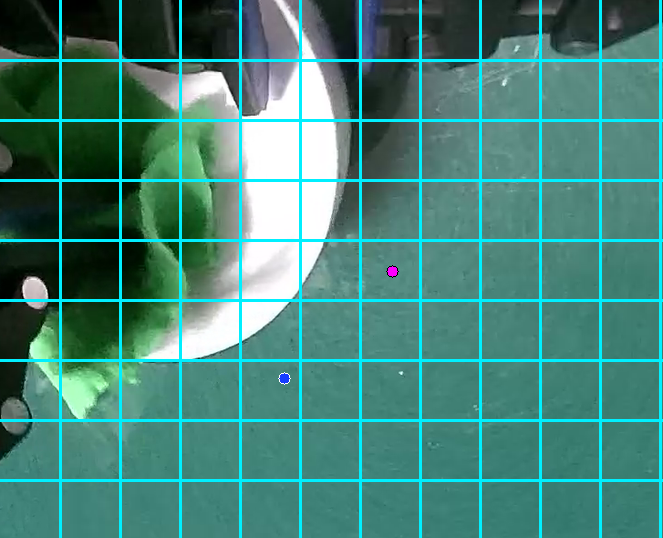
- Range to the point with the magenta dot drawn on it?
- 20.6 cm
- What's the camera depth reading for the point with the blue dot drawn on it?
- 23.7 cm
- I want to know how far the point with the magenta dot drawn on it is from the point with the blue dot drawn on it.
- 6.1 cm
